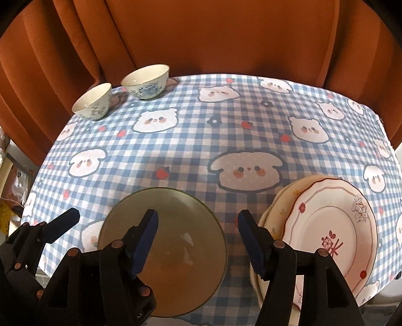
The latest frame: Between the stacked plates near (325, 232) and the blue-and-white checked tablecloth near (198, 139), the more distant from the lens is the blue-and-white checked tablecloth.
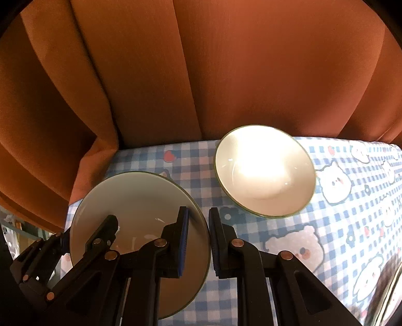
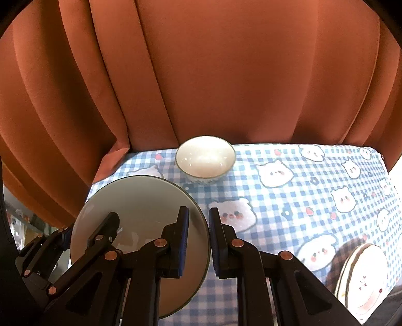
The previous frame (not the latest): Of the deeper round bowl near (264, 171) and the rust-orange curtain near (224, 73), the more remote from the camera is the deeper round bowl.
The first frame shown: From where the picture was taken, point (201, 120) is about thirty-two centimetres away.
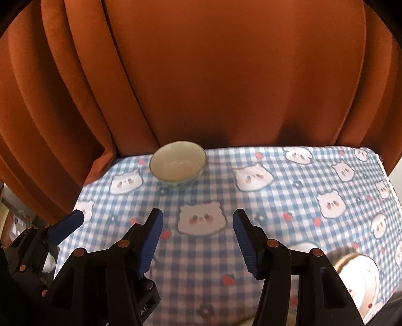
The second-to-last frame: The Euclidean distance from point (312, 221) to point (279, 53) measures thirty-seven centimetres.
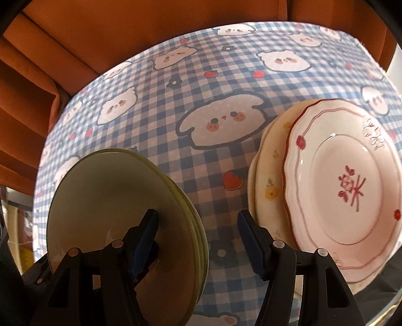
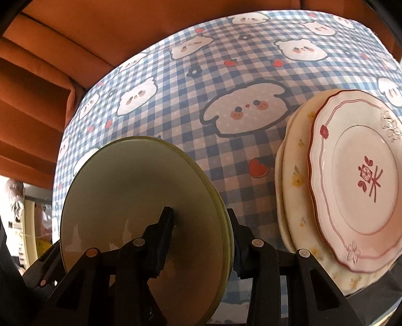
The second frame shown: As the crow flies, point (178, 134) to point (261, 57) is seventeen centimetres.
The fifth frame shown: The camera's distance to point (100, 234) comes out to twelve centimetres.
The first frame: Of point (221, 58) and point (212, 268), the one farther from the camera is point (221, 58).
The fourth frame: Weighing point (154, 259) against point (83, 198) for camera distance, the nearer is point (154, 259).
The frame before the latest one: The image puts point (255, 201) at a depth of eleven centimetres.
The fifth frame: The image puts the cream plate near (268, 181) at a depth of twelve centimetres.
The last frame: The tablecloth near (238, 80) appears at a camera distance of twenty-one centimetres.
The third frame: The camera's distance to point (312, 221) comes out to twenty-eight centimetres.
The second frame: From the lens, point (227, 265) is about six centimetres away.
